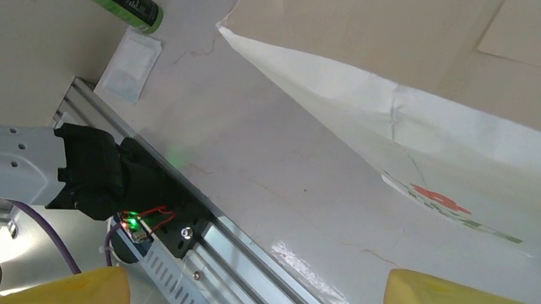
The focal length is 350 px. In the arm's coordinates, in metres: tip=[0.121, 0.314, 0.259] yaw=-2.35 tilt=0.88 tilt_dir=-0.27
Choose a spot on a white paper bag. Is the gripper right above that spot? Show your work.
White paper bag: pixel (426, 97)
Going straight down, the gripper lands at: (403, 265)
Offset right in the picture: about 0.047 m
Offset up in the picture: about 0.038 m
Picture right, in the arm's axes = (cos(yaw), sin(yaw)) = (cos(-2.35), sin(-2.35)) = (-0.703, -0.711)
Picture up, in the arm's axes = (-sin(yaw), cos(yaw)) = (0.711, -0.703)
Move = offset right * picture right + offset up * picture up = 0.047 * (-0.703, -0.711) + 0.038 * (0.711, -0.703) = (-0.006, -0.060) m
Target = tip + move = (0.121, 0.314) + (-0.006, -0.060) = (0.115, 0.254) m
Distance to move = sqrt((-0.006)^2 + (-0.060)^2) = 0.060 m
Lined up (within 0.02 m)? 0.060 >= 0.02, so no
